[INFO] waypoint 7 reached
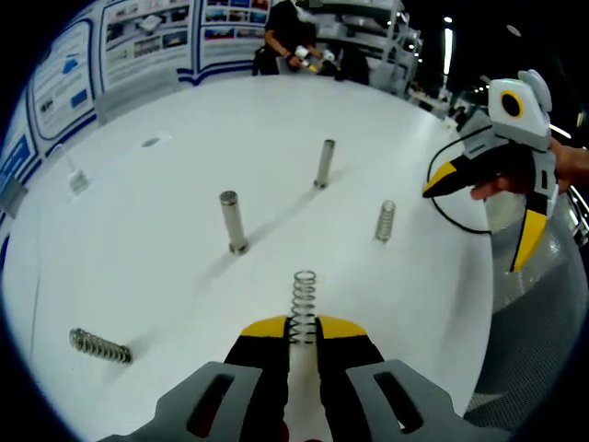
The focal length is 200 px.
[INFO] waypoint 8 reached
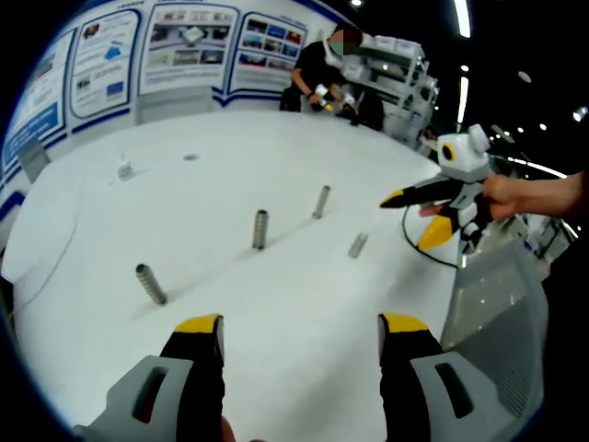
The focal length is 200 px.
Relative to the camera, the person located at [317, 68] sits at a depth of 1090 millimetres.
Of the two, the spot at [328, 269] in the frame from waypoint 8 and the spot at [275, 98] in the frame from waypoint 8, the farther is the spot at [275, 98] in the frame from waypoint 8.
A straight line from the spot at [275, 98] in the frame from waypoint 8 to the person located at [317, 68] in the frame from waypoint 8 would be 1316 millimetres long.
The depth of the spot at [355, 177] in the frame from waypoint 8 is 503 millimetres.
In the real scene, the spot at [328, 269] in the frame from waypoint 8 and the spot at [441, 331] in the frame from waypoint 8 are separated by 198 millimetres, point to point.
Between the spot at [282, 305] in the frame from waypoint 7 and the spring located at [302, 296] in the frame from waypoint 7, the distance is 16 millimetres.
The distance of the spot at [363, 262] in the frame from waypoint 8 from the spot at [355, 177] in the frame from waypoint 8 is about 305 millimetres.
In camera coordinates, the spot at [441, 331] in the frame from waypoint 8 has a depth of 191 millimetres.
